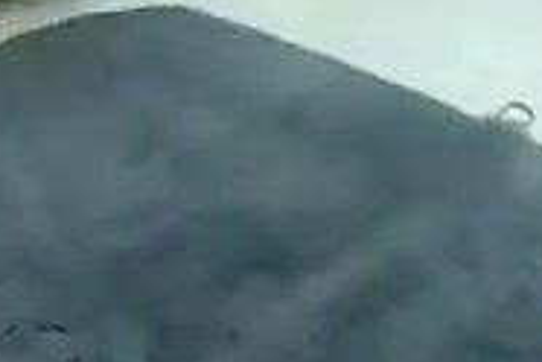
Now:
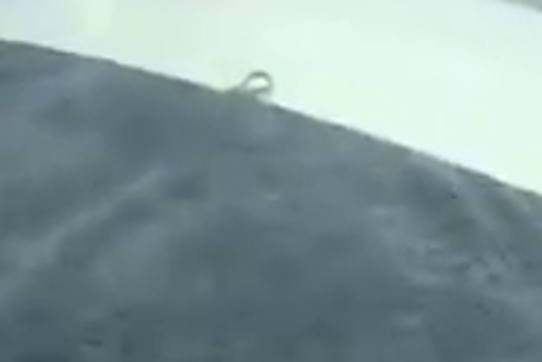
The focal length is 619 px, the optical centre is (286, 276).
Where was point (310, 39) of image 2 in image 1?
[539, 66]
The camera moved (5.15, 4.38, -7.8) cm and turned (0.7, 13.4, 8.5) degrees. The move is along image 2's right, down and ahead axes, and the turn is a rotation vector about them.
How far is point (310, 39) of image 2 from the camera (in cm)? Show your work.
Match in image 1: (539, 66)
Lens distortion: too large to triangulate
Depth by eye ≈ 61.6 cm
